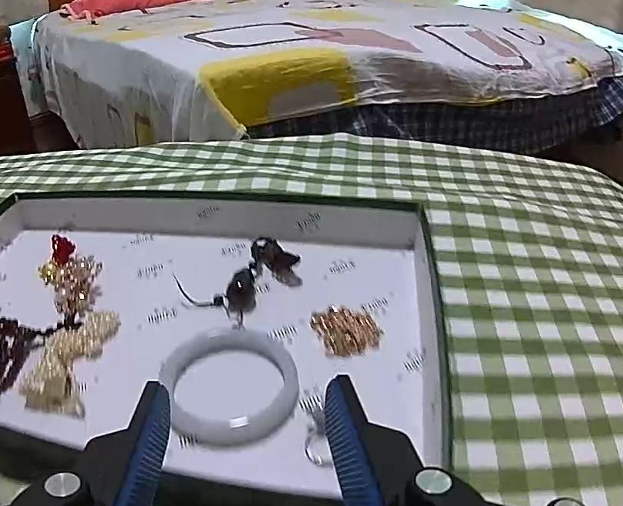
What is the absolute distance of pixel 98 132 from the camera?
104.0 cm

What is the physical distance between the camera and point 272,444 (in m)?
0.20

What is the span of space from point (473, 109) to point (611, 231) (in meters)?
0.50

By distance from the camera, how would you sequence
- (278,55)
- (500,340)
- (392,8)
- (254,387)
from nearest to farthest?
(254,387), (500,340), (278,55), (392,8)

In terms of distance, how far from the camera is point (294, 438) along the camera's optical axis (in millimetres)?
204

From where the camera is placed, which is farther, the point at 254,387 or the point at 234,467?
the point at 254,387

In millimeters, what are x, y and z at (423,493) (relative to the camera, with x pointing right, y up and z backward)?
(21, -42, -74)

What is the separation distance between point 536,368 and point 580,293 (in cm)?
9.0

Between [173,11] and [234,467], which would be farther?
[173,11]

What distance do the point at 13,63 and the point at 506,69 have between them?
197.0 centimetres

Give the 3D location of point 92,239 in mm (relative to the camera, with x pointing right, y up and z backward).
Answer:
(-171, 12, -343)

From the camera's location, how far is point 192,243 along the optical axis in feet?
1.10

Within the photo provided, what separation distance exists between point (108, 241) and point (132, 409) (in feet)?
0.55

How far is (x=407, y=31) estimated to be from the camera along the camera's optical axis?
2.893 feet

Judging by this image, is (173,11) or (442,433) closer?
(442,433)

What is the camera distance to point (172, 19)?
3.708 feet

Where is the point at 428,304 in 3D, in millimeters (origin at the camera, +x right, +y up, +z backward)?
(65, -28, -254)

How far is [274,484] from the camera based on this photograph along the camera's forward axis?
18.5 cm

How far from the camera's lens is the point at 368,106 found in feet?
2.16

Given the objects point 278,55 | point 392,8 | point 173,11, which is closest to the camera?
point 278,55

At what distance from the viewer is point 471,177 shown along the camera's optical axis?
481 millimetres

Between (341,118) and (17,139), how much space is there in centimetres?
190.8

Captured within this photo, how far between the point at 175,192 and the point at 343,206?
0.397ft
